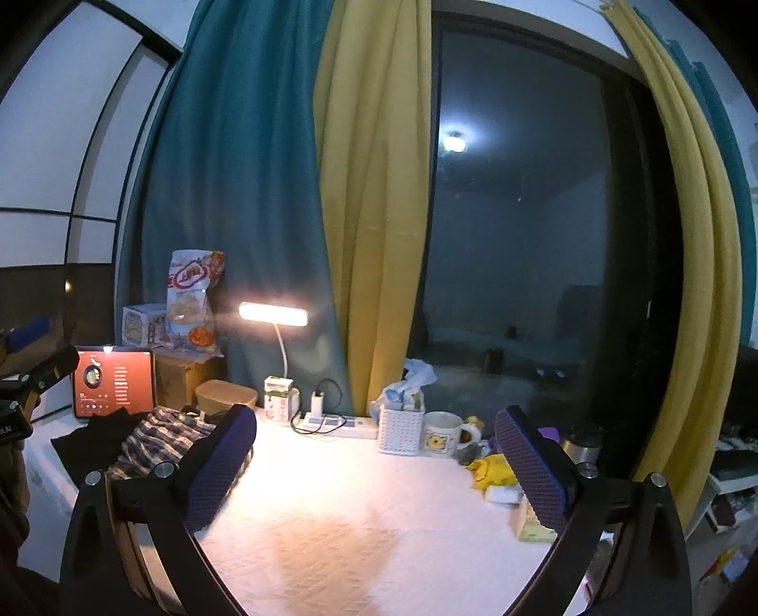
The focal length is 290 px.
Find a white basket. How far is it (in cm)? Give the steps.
Location: (398, 437)
Edges: (378, 428), (421, 433)
Apparent size = √((421 − 378)² + (433 − 428)²) = 43 px
Real size ≈ 9.5 cm
Distance = focal length × real size / apparent size = 290 × 9.5 / 43 = 64.1 cm
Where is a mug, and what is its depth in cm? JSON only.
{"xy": [440, 429], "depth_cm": 60.5}
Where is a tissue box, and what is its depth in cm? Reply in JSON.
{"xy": [143, 323], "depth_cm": 61.2}
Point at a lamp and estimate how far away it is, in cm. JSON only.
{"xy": [277, 315], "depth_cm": 60.5}
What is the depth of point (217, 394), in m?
0.668
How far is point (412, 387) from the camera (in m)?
0.676
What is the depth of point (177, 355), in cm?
64.8
